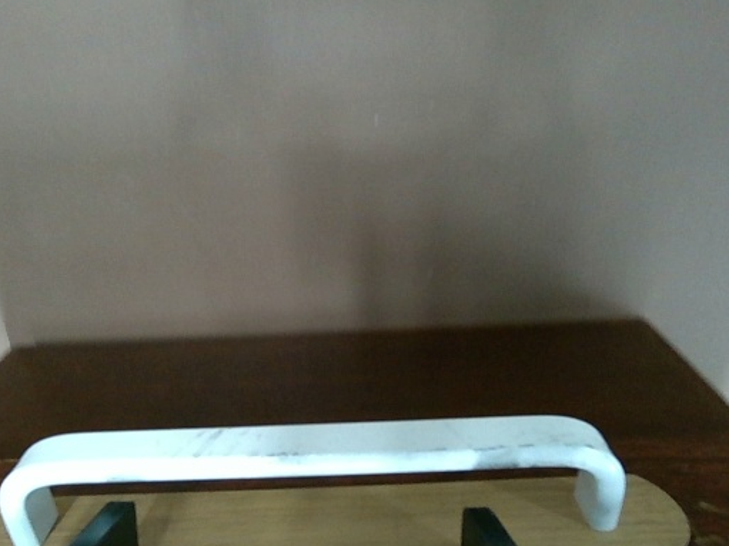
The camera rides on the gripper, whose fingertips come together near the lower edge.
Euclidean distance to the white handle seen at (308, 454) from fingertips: 3.6 centimetres.
